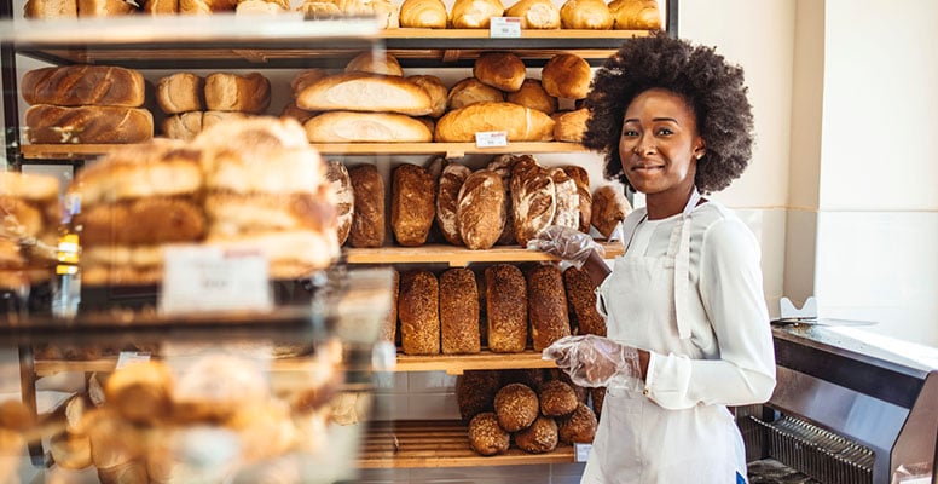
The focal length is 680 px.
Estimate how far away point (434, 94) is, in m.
2.393
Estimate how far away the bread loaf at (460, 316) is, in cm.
242.4
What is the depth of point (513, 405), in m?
2.379
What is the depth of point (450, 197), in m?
2.457
